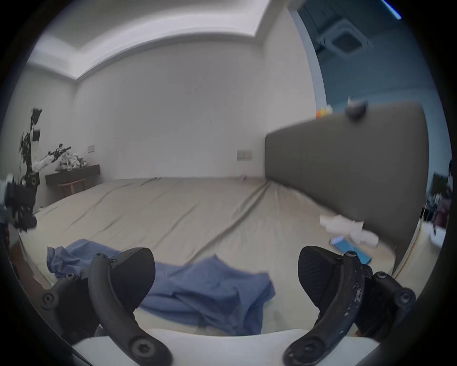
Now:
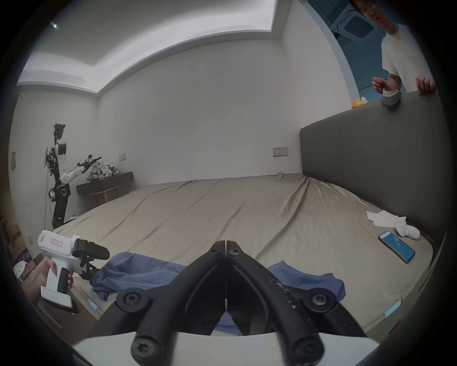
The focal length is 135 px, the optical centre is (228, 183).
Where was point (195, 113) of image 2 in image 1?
[166, 110]
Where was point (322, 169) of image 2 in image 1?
[282, 174]
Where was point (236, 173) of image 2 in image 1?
[199, 173]
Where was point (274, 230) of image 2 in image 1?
[221, 228]
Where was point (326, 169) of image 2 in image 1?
[286, 174]
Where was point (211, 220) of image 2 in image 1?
[165, 216]
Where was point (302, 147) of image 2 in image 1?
[266, 152]
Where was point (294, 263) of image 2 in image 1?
[235, 260]
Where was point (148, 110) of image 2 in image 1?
[121, 102]
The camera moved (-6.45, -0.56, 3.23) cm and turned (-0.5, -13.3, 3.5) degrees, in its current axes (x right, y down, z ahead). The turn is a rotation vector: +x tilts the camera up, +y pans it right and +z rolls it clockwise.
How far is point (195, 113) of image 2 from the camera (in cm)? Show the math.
Same point in image 1: (166, 110)
Lens distortion: too large to triangulate
Depth ~ 140.0 cm
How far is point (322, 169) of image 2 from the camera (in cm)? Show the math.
Same point in image 1: (282, 174)
Lens distortion: too large to triangulate
Depth ~ 93.3 cm
